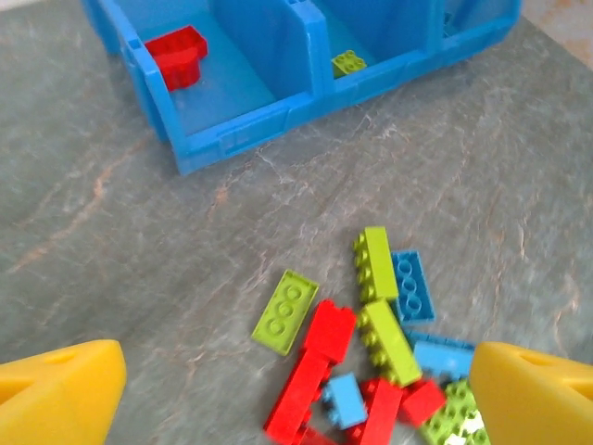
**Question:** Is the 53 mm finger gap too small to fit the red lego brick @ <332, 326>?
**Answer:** No

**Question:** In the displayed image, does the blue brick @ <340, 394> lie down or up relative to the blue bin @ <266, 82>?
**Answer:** Down

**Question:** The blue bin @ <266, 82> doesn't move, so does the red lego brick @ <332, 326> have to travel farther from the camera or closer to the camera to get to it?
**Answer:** Farther

